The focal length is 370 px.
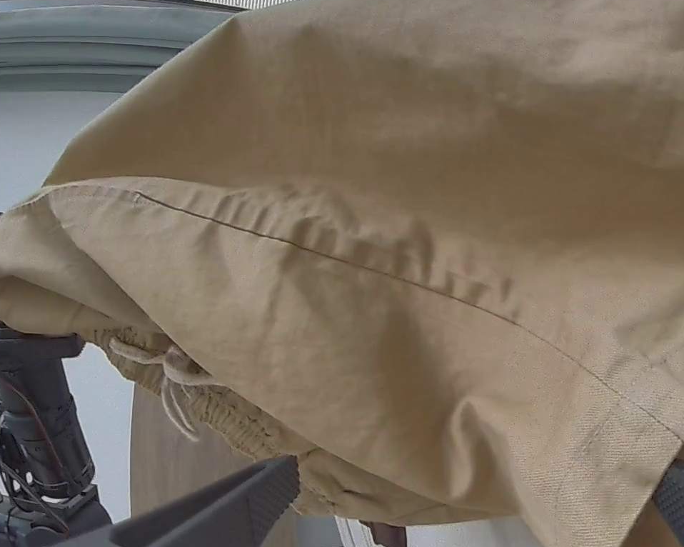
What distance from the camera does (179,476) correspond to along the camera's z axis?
2.686ft

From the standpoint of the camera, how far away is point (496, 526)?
22.2cm

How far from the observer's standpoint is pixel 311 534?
796mm

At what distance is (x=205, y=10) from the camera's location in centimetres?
110.0
